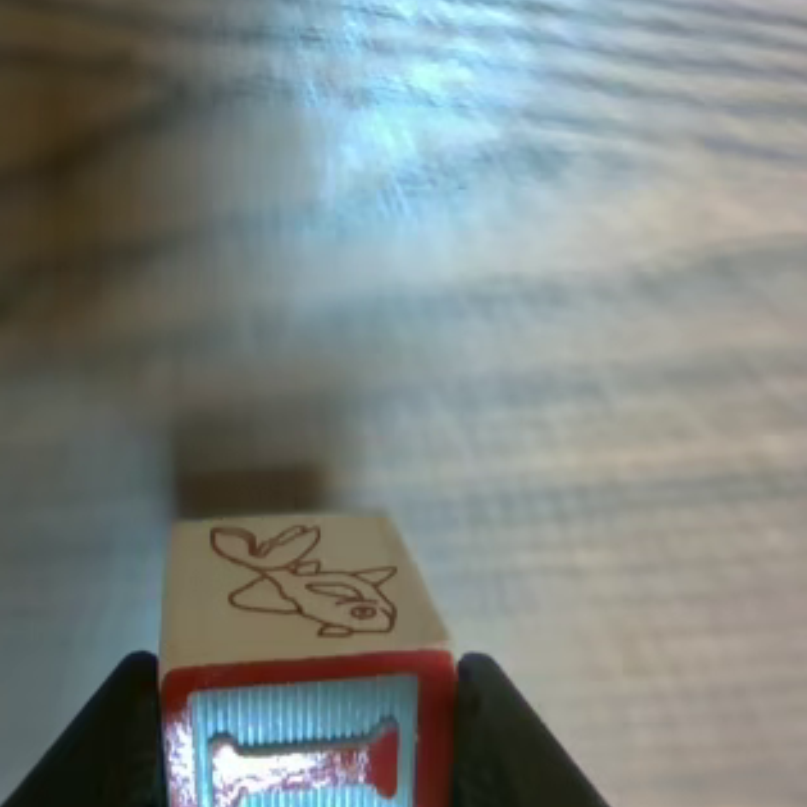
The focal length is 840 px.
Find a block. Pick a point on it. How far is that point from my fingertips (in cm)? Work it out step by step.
Where the fingertips would meet: at (289, 701), depth ≈ 9.5 cm
Block: at (303, 657), depth ≈ 8.3 cm
Forward = object depth - fingertip depth = 8.3 - 9.5 = -1.2 cm
Right of the fingertips ≈ 0.2 cm
Down from the fingertips ≈ -0.9 cm
Distance = √(forward² + right² + down²) = √((-1.2)² + 0.2² + (-0.9)²) = 1.5 cm
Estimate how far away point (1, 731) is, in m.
0.144
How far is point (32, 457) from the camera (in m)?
0.128
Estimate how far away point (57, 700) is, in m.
0.143
